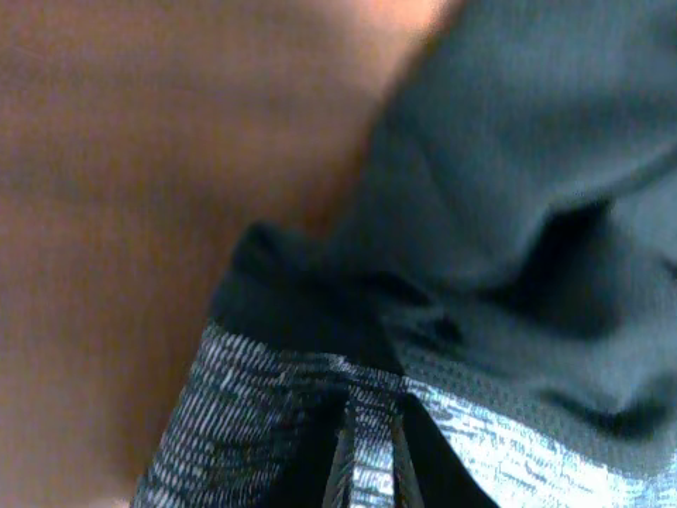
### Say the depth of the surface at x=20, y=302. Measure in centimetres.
7.6 cm, roughly.

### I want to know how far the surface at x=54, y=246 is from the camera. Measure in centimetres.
Its depth is about 7.7 cm.

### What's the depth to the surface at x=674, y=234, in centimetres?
I'd estimate 12.9 cm.

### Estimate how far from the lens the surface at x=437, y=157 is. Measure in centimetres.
The camera is 9.8 cm from the surface at x=437, y=157.

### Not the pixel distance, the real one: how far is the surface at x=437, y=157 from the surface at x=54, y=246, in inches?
Roughly 2.9 in in a straight line.

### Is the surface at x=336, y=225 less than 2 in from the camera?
no

